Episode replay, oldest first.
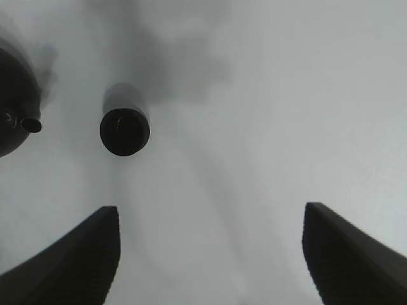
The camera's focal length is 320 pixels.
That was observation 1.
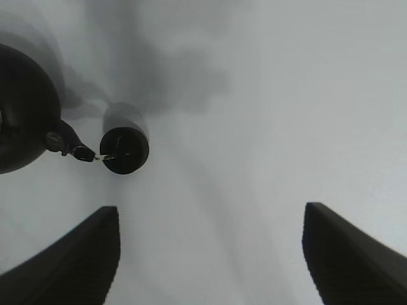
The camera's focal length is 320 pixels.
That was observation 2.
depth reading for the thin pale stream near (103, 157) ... 339 mm
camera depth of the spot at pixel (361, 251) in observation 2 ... 83 mm
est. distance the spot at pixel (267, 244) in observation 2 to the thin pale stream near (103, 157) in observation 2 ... 205 mm
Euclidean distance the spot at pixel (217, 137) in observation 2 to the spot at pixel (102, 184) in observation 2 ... 148 mm
